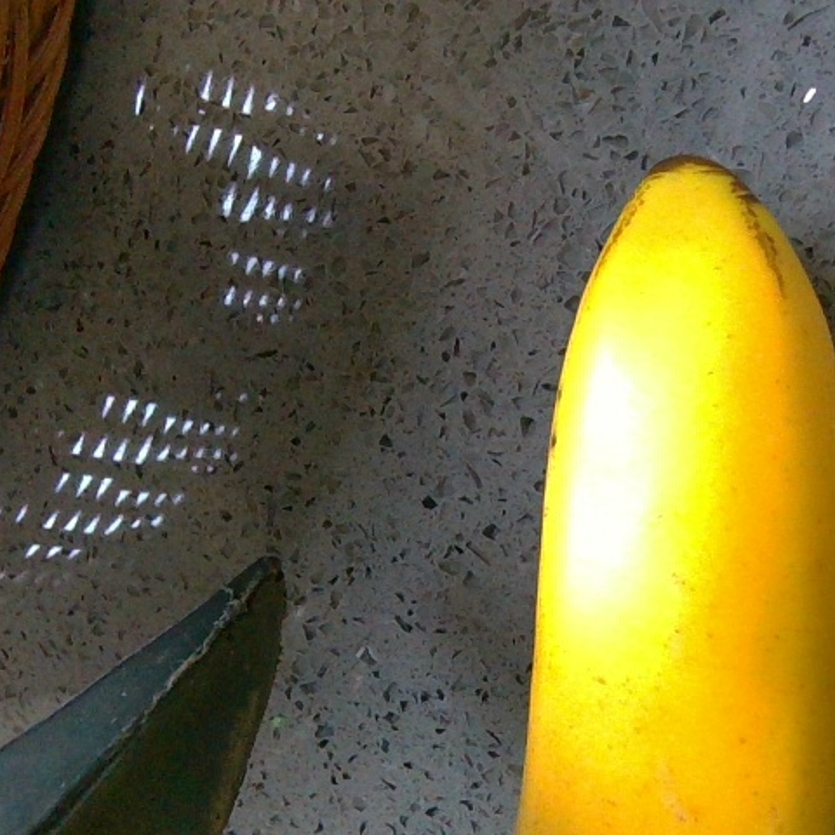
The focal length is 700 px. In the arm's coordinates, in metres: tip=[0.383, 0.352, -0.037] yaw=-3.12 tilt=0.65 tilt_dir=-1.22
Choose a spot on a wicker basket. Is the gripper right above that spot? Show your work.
Wicker basket: at (11, 39)
Going straight down, the gripper lands at: (569, 580)
Error right in the picture ≈ -0.094 m
Error up in the picture ≈ 0.087 m
Picture right, in the arm's axes = (cos(yaw), sin(yaw)) = (cos(-3.12), sin(-3.12)) = (-1.000, -0.022)
Picture up, in the arm's axes = (-sin(yaw), cos(yaw)) = (0.022, -1.000)
Move = error right × picture right + error up × picture up = -0.094 × (-1.000, -0.022) + 0.087 × (0.022, -1.000) = (0.096, -0.085) m
New position = tip + move = (0.383, 0.352) + (0.096, -0.085) = (0.479, 0.267) m
Length of the move = √(0.096² + (-0.085)²) = 0.128 m
Lined up (within 0.02 m)? 0.128 ≥ 0.02, so no
